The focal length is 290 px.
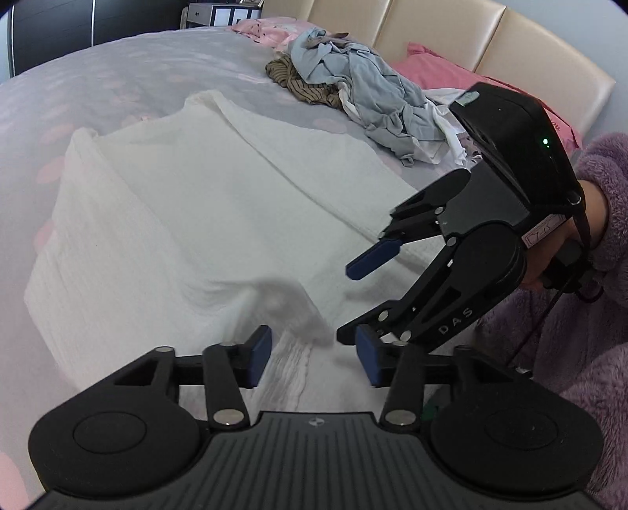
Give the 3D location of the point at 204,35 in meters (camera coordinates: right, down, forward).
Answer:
(-0.514, -1.040, 0.965)

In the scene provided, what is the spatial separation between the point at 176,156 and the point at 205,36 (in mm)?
1088

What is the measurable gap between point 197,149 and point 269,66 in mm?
439

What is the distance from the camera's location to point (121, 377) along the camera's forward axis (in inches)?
2.61

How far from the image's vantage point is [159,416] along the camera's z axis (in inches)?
2.05

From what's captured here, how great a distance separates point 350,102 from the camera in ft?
1.83

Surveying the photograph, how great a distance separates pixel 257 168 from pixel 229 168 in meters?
0.04

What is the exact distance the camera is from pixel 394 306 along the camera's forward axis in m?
0.18

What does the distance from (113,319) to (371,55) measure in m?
0.71

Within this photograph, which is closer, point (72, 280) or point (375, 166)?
point (72, 280)

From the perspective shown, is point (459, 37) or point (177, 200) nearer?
point (177, 200)

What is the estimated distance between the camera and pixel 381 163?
16.58 inches

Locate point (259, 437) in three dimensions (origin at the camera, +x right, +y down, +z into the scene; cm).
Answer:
(-1.2, 3.6, 5.1)

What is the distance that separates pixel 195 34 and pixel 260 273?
54.32 inches

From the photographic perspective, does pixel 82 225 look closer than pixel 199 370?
No

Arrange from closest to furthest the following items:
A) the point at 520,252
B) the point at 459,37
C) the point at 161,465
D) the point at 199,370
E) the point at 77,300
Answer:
the point at 161,465 → the point at 199,370 → the point at 520,252 → the point at 77,300 → the point at 459,37

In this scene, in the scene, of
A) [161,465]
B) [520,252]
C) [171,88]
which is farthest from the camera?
[171,88]

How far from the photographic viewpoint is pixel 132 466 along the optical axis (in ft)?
0.12

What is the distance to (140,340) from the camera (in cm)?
20.2

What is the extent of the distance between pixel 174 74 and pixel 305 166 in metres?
0.53

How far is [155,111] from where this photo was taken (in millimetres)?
433

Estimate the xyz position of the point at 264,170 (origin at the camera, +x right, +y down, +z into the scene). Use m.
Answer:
(-0.069, -0.123, 0.377)

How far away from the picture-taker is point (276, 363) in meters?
0.22
